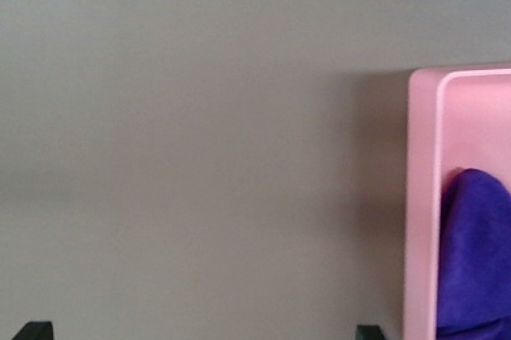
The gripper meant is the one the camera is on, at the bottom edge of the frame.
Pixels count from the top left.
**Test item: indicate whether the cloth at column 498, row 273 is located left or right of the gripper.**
Right.

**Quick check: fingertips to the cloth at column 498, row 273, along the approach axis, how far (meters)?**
Approx. 0.311 meters.

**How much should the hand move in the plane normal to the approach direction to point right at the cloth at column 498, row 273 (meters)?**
Right 0.256 meters and down 0.095 meters.

